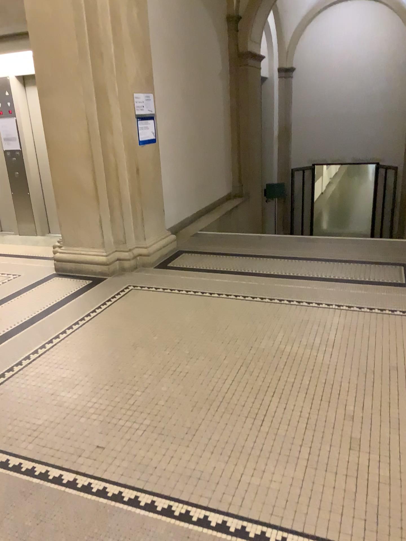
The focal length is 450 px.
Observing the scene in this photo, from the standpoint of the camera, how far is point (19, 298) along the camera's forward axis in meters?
4.27

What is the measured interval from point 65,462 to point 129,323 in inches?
60.6

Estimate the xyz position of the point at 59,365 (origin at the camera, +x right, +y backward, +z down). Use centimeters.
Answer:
(-97, -306, 69)

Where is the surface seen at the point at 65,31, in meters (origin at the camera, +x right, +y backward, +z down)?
(-1.27, -4.17, -2.16)

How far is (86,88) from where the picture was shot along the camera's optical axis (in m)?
4.33

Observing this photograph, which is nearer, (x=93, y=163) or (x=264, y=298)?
(x=264, y=298)

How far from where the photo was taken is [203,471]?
2082 mm

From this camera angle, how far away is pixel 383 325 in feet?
11.1

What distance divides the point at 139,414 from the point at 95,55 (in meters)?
3.46

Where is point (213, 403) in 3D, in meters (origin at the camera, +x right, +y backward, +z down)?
(0.07, -2.56, 0.79)

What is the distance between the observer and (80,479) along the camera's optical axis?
2.07 metres

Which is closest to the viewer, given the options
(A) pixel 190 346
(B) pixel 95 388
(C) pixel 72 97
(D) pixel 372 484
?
(D) pixel 372 484

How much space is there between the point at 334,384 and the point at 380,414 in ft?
1.09

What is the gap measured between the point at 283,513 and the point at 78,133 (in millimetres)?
3821

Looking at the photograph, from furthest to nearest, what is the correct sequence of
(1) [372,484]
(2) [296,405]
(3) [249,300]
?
(3) [249,300], (2) [296,405], (1) [372,484]

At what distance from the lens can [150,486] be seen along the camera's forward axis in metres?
2.01

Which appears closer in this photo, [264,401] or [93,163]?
[264,401]

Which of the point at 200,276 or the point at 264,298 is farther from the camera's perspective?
the point at 200,276

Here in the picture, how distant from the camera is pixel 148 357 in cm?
311

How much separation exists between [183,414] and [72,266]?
292 cm

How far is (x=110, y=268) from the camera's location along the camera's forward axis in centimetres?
493

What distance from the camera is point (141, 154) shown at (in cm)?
482

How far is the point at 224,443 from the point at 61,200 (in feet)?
11.1
